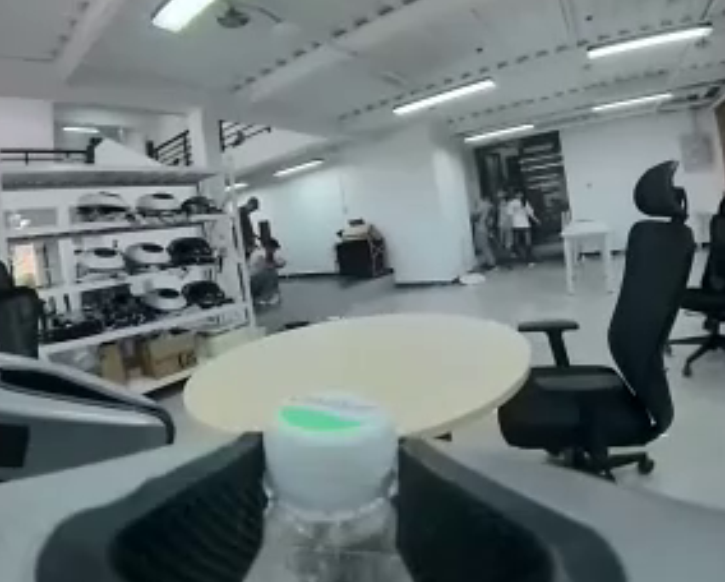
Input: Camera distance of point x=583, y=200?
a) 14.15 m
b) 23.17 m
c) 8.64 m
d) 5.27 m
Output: d) 5.27 m
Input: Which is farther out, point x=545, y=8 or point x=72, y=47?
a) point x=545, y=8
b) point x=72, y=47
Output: a) point x=545, y=8
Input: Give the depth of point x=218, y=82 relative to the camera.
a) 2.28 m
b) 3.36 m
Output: b) 3.36 m
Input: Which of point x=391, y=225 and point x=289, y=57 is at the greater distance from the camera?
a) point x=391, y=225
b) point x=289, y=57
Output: a) point x=391, y=225
